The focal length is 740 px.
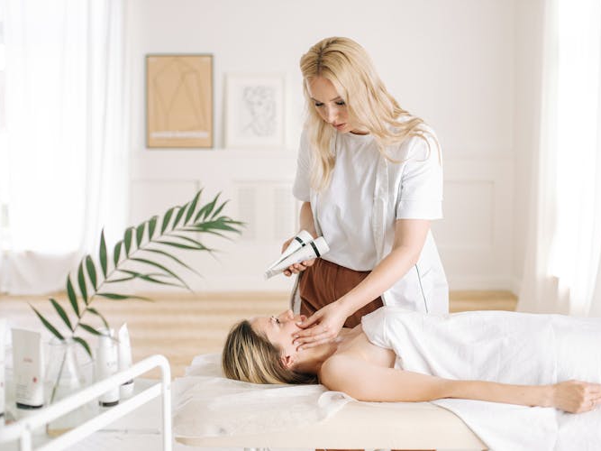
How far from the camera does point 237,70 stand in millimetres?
5416

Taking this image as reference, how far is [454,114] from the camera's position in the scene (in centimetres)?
539

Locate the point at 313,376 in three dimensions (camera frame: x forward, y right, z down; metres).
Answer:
(2.00, 0.03, 0.41)

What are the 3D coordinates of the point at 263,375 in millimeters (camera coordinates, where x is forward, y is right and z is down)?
(1904, -95, 386)

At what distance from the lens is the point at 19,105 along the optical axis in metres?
5.40

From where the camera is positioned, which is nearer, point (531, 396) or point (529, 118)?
point (531, 396)

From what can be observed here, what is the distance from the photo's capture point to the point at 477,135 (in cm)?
539

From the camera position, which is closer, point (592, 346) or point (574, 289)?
point (592, 346)

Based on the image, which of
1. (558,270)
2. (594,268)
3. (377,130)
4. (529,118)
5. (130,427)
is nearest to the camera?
(377,130)

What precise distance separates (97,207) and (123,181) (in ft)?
0.88

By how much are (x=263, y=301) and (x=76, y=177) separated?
1698 mm

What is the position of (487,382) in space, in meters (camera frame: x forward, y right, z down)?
(1.71, 0.43, 0.36)

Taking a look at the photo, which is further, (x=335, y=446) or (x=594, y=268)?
(x=594, y=268)

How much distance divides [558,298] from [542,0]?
1.79 meters

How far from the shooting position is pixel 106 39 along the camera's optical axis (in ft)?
17.5

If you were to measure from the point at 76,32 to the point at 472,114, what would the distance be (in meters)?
2.95

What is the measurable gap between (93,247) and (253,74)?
1.72 metres

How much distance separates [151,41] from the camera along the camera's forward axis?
17.8ft

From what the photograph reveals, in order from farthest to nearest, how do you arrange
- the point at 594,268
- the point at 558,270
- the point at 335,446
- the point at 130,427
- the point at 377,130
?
the point at 558,270 → the point at 594,268 → the point at 130,427 → the point at 377,130 → the point at 335,446

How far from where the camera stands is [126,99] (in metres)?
5.39

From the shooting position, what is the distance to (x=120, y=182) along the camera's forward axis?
5.41m

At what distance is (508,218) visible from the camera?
5429mm

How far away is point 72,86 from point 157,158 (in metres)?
0.81
